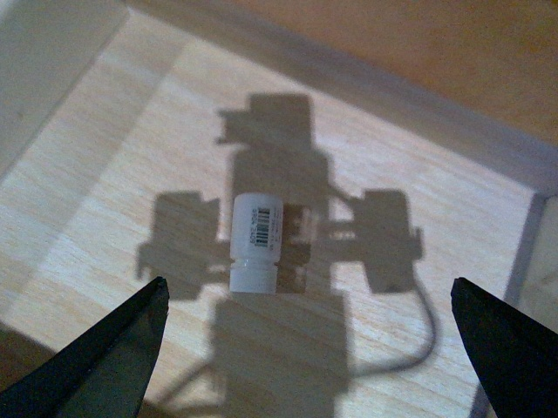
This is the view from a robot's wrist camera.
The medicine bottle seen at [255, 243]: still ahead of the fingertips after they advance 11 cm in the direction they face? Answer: No
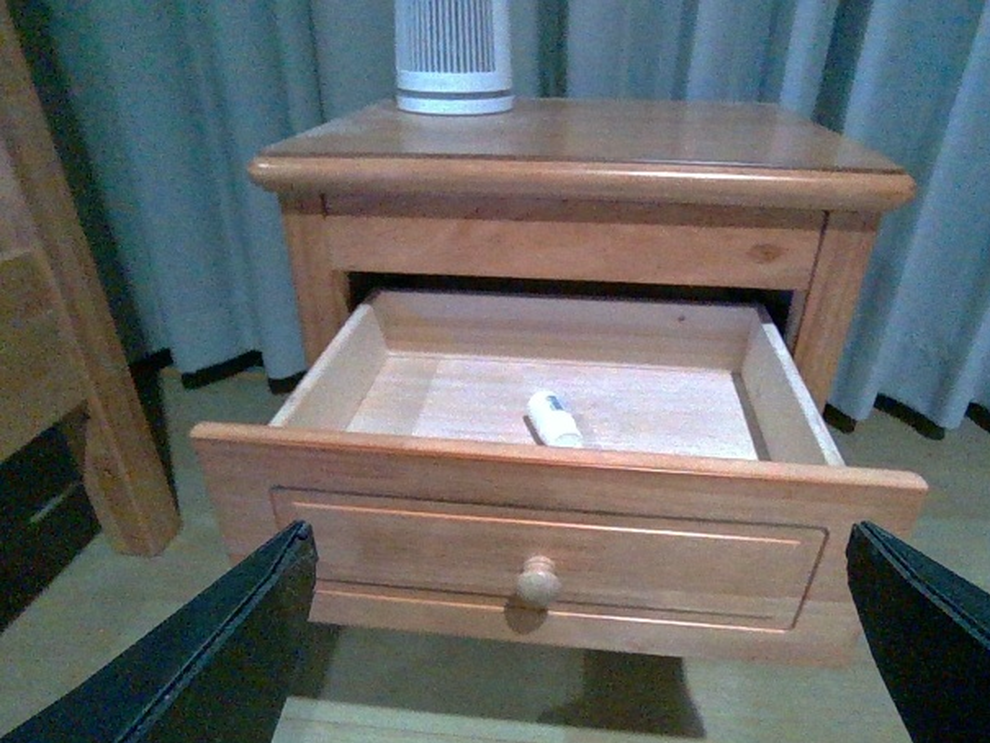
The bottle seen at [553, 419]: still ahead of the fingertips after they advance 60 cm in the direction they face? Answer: No
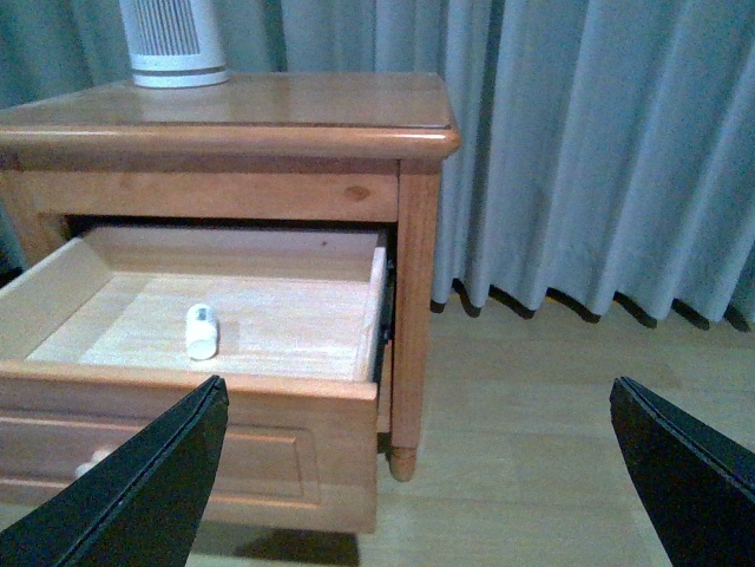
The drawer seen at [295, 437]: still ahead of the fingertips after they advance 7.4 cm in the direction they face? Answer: Yes
